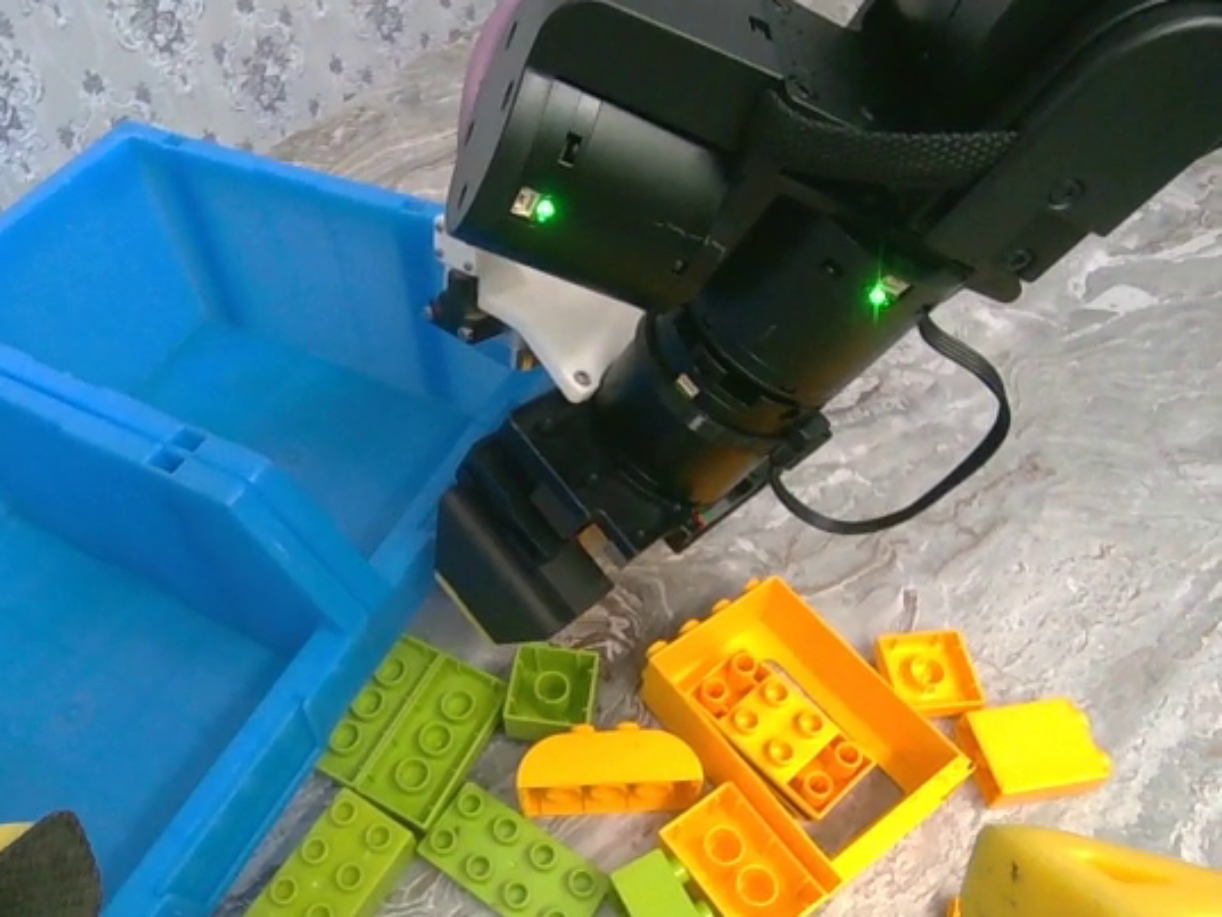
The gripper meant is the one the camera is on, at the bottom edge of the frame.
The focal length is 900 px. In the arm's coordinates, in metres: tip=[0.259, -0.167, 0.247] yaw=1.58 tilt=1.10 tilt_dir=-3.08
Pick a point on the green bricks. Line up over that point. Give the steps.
Green bricks: at (517, 870)
Going straight down, the gripper lands: below the image
Error right in the image: about -0.023 m
Error up in the image: about 0.067 m
Image right, in the arm's axes = (cos(yaw), sin(yaw)) = (cos(1.58), sin(1.58)) = (-0.009, 1.000)
Image up, in the arm's axes = (-sin(yaw), cos(yaw)) = (-1.000, -0.009)
Move = error right * image right + error up * image up = -0.023 * (-0.009, 1.000) + 0.067 * (-1.000, -0.009) = (-0.067, -0.024) m
Target = tip + move = (0.259, -0.167) + (-0.067, -0.024) = (0.192, -0.191) m
Distance to move = sqrt((-0.067)^2 + (-0.024)^2) = 0.071 m
Lined up already (within 0.02 m)? 0.071 >= 0.02, so no
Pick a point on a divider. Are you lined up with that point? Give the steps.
Divider: at (108, 449)
Going straight down, the gripper lands: below the image
Error right in the image: about -0.151 m
Error up in the image: about 0.179 m
Image right, in the arm's axes = (cos(yaw), sin(yaw)) = (cos(1.58), sin(1.58)) = (-0.009, 1.000)
Image up, in the arm's axes = (-sin(yaw), cos(yaw)) = (-1.000, -0.009)
Move = error right * image right + error up * image up = -0.151 * (-0.009, 1.000) + 0.179 * (-1.000, -0.009) = (-0.178, -0.153) m
Target = tip + move = (0.259, -0.167) + (-0.178, -0.153) = (0.081, -0.320) m
Distance to move = sqrt((-0.178)^2 + (-0.153)^2) = 0.235 m
Lined up (within 0.02 m)? 0.235 >= 0.02, so no
